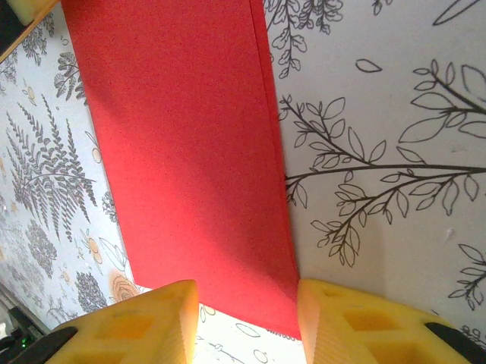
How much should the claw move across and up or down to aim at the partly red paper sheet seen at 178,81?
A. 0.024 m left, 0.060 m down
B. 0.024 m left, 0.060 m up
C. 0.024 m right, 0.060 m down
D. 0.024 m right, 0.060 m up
B

